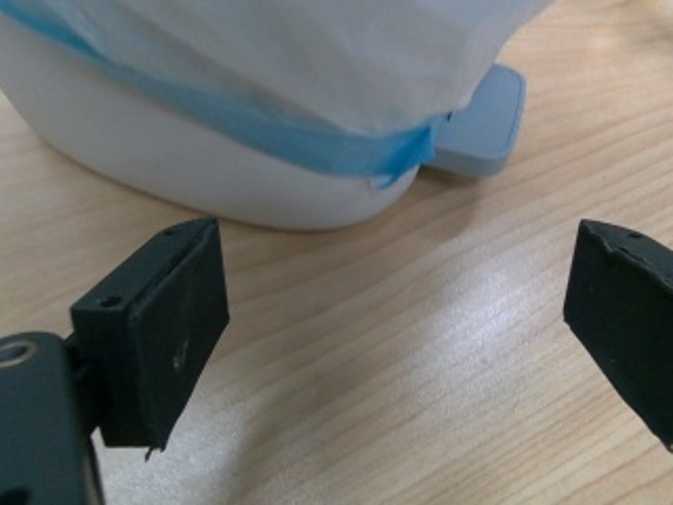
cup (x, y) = cup not found
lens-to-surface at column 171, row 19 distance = 9.4 centimeters
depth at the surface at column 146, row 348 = 7.2 centimeters
